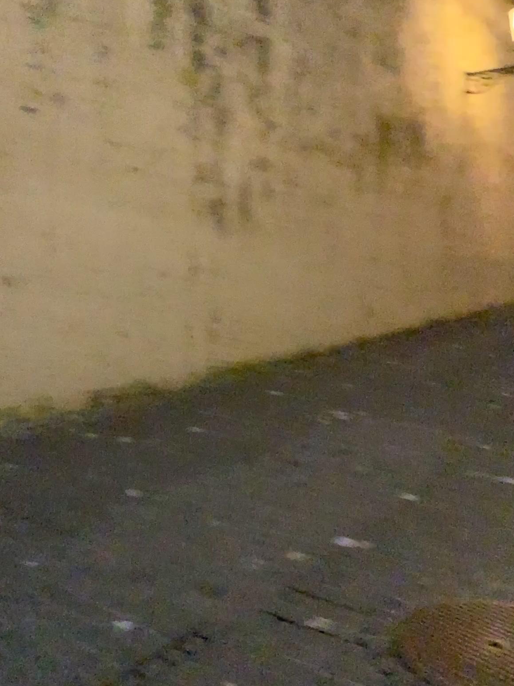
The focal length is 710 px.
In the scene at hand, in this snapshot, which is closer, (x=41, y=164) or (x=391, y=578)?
(x=391, y=578)

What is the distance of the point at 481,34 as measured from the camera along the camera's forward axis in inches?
171

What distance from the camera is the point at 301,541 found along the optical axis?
3.52 meters

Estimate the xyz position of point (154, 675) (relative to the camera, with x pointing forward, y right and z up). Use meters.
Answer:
(2.38, -0.34, -1.11)

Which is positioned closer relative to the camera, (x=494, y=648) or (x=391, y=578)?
(x=494, y=648)

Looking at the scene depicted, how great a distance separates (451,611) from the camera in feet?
9.52

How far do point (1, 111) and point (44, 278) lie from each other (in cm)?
113

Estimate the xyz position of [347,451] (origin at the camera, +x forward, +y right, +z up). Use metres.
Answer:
(4.83, 0.61, -0.73)

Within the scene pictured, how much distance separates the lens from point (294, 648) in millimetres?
2588

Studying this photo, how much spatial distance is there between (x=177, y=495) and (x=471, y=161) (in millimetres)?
2449

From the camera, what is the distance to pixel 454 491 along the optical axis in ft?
14.0

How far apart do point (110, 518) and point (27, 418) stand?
1564mm

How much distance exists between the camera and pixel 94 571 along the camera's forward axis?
307 cm

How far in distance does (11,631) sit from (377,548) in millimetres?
1733

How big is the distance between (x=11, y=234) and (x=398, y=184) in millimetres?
2565

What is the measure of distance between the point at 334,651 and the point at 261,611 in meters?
0.38

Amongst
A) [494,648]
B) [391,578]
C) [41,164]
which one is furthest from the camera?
[41,164]

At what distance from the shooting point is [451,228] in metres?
3.85

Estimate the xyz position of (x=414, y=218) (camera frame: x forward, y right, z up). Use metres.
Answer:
(4.34, 0.96, 0.76)

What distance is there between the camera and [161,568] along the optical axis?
3.16 m

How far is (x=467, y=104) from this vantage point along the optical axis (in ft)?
13.4

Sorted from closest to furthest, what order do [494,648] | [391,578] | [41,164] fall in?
[494,648] < [391,578] < [41,164]
